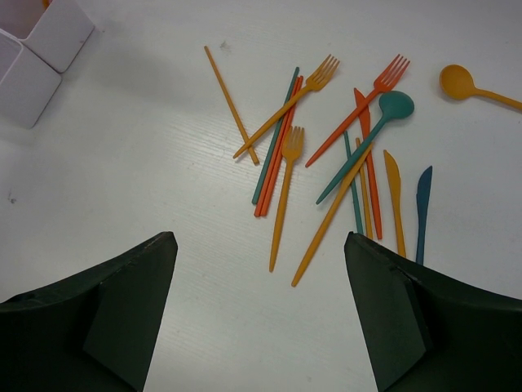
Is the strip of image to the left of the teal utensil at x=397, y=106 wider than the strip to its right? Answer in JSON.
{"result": "yes"}
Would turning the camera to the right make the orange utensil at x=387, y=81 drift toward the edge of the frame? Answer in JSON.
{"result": "no"}
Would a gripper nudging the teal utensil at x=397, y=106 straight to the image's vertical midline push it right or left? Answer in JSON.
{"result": "left"}
